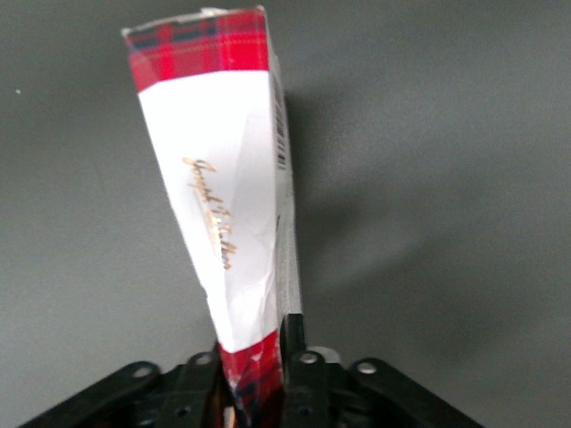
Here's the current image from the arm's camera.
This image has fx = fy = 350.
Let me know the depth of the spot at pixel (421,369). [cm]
19.4
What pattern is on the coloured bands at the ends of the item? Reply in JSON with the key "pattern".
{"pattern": "plaid"}
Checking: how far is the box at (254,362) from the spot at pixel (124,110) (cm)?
16.6
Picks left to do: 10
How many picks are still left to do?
10 picks
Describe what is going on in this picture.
A black gripper at the bottom of the view is holding a narrow carton upright between its fingers. The carton is mostly white with red plaid ends and gold script lettering. Behind it is a plain grey surface with a soft shadow to the right.
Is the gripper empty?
No, it's holding a carton.
